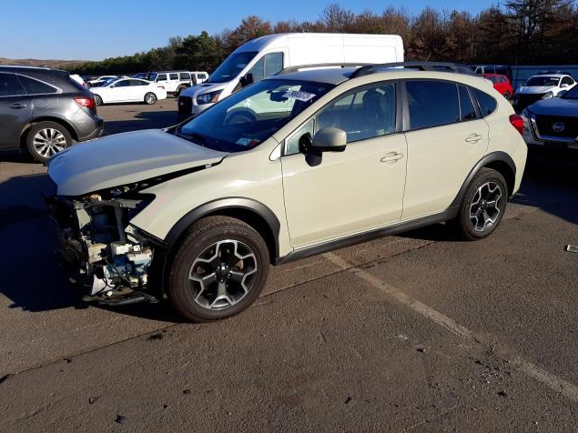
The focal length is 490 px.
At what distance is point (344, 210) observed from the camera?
390 cm

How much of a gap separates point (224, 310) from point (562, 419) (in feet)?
7.11

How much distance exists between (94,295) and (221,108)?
2.17m

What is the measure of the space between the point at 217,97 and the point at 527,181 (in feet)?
20.5

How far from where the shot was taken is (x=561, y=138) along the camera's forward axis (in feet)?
24.2

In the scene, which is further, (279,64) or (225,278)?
(279,64)

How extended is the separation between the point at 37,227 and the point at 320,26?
65.3 meters

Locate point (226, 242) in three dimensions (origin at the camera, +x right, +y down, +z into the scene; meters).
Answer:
(-0.43, 0.18, 3.38)

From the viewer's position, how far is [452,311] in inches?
146

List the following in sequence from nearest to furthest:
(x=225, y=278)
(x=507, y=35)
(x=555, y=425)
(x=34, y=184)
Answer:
1. (x=555, y=425)
2. (x=225, y=278)
3. (x=34, y=184)
4. (x=507, y=35)

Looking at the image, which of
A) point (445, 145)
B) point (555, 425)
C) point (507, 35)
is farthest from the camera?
point (507, 35)

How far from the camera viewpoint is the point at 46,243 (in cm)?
499

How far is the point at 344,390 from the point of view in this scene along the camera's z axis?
9.23ft

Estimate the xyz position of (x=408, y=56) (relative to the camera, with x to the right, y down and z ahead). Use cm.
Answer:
(1334, -1787, 5461)

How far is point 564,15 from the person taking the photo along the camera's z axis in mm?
43647

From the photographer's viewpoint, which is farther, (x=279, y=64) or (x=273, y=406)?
(x=279, y=64)

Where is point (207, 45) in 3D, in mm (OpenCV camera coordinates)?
(-10588, -22180, 63084)

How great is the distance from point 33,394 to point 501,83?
989 inches

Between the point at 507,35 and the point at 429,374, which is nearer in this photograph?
the point at 429,374

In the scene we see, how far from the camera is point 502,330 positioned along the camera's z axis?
3.44m

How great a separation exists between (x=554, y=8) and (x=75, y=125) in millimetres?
48605

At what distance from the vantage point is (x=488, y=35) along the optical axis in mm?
48799

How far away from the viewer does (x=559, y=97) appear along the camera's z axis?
28.1 feet
